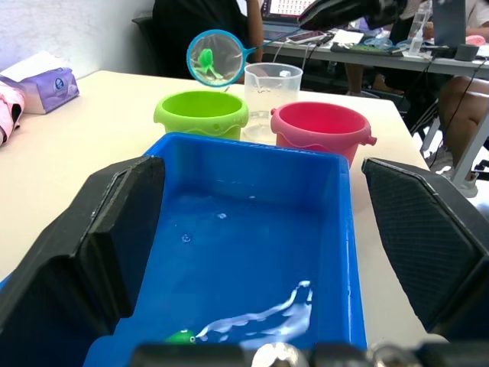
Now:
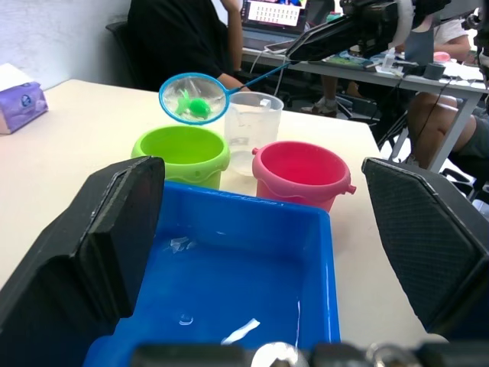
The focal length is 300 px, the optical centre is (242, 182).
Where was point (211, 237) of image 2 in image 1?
[230, 191]
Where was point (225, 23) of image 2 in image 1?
[245, 12]
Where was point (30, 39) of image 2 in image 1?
[63, 31]
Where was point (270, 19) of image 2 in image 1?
[292, 11]
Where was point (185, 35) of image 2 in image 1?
[207, 25]
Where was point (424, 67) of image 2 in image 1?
[455, 49]
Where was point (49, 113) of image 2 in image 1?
[80, 98]
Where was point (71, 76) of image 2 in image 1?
[100, 67]
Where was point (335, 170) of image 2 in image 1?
[355, 123]
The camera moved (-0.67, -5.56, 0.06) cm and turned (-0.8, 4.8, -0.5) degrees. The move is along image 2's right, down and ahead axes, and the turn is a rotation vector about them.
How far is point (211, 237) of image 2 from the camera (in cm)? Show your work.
Same point in image 1: (230, 191)
Lens distortion: small
With the camera's turn undone = (230, 191) rotated by (0.8, -4.8, 0.5) degrees = (205, 187)
Parallax in y = 187 - 237 = -50 px
Pixels from centre = 187 - 182 = 5 px
Depth = (focal length * move down - pixels from centre * move ahead) / parallax = (300 * (-5.56) - 5 * 0.06) / (-50) = (-1668 - 0.3) / (-50) = -1668.3 / (-50) = 33.4 cm
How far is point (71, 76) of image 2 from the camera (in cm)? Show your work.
Same point in image 1: (100, 67)
Lens distortion: small
With the camera's turn undone = (100, 67) rotated by (0.8, -4.8, 0.5) degrees = (68, 55)
Parallax in y = 55 - 76 = -21 px
Pixels from centre = 55 - 182 = -127 px
Depth = (focal length * move down - pixels from centre * move ahead) / parallax = (300 * (-5.56) - (-127) * 0.06) / (-21) = (-1668 - (-7.62)) / (-21) = -1660.38 / (-21) = 79.1 cm
